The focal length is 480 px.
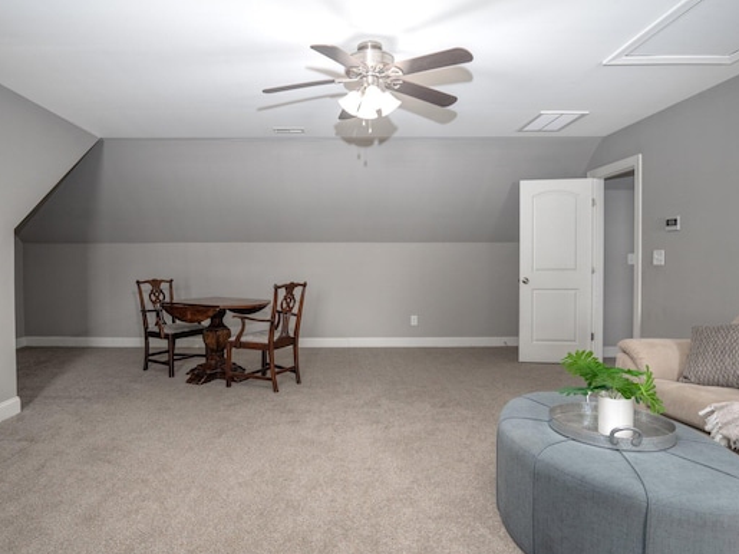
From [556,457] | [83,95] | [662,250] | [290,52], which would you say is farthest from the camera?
[662,250]

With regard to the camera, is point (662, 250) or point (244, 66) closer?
point (244, 66)

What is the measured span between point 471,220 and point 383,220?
1.03 m

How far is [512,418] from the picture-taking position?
7.07 feet

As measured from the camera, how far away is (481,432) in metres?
3.19

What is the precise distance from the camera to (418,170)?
5178 millimetres

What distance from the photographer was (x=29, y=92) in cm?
319

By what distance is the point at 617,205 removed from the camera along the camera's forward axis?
5.60 meters

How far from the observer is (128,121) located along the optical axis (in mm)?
3994

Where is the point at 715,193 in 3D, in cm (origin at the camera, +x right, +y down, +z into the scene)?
(236, -58, 347)

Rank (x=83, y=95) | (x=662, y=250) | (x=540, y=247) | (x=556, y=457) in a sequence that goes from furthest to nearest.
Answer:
(x=540, y=247) > (x=662, y=250) > (x=83, y=95) > (x=556, y=457)

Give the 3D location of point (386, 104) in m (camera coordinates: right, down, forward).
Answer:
(0.08, -0.89, 2.47)

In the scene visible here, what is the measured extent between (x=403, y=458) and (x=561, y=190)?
3.53m

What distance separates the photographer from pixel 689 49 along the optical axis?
2.84 meters

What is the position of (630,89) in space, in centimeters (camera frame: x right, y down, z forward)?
(183, -132, 352)

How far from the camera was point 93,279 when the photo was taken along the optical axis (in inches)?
226

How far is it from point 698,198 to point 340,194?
3.20m

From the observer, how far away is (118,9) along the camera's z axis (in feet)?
7.13

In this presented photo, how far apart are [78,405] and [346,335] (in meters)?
3.13

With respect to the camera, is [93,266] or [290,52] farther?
[93,266]

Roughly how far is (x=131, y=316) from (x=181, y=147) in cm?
231

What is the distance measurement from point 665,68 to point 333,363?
146 inches

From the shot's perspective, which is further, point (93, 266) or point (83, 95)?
point (93, 266)
